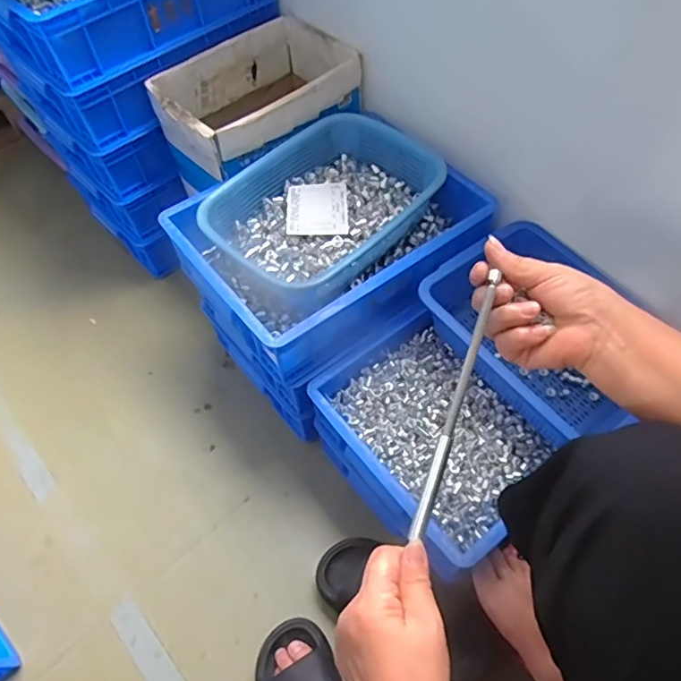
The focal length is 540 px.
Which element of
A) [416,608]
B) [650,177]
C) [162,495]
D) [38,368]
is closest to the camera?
[416,608]

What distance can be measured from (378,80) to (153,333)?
0.619m

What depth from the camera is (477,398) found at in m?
0.726

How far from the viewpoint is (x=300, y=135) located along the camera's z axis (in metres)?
0.853

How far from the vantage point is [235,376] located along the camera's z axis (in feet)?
3.256

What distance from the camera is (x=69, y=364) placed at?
3.350 ft

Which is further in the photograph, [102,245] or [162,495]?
[102,245]

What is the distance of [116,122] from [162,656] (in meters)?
0.806

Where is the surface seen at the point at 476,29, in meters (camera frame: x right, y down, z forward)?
(0.169, -0.386, 0.663)

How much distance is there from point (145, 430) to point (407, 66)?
728mm

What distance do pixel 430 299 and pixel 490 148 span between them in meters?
0.249

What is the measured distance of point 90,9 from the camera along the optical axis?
2.461 feet

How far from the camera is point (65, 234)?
119.2 centimetres

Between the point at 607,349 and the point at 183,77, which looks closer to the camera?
the point at 607,349

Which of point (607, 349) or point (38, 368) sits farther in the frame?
point (38, 368)

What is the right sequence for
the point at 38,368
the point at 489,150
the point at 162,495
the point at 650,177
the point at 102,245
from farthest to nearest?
the point at 102,245 > the point at 38,368 > the point at 162,495 > the point at 489,150 > the point at 650,177

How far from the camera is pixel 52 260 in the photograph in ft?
3.800

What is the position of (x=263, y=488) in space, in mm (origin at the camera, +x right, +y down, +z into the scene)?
(-124, 237, 863)

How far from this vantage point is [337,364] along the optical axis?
75.6 centimetres

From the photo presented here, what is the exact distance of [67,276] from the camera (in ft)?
3.721

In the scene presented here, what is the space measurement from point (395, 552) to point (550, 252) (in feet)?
1.758

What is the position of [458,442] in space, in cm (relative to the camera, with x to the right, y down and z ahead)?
(15.5, 13.3, 70.2)

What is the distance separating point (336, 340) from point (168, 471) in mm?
374
